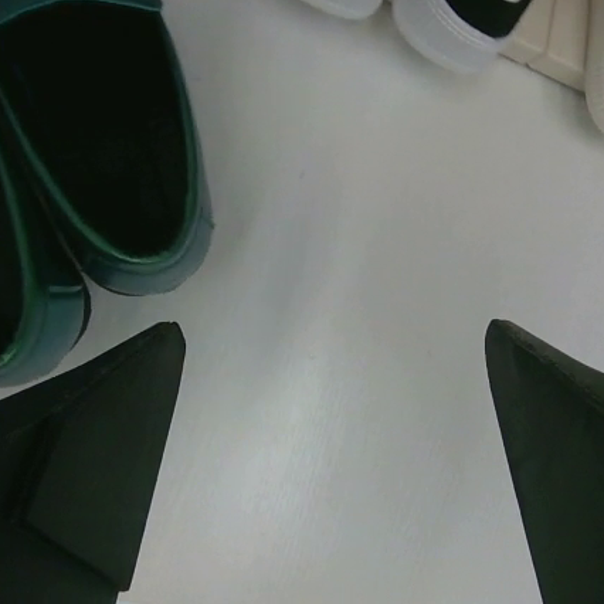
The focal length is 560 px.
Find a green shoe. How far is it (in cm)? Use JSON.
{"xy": [56, 7], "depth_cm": 22.1}
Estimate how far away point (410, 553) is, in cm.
38.0
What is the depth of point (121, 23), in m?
0.27
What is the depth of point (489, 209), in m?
0.41
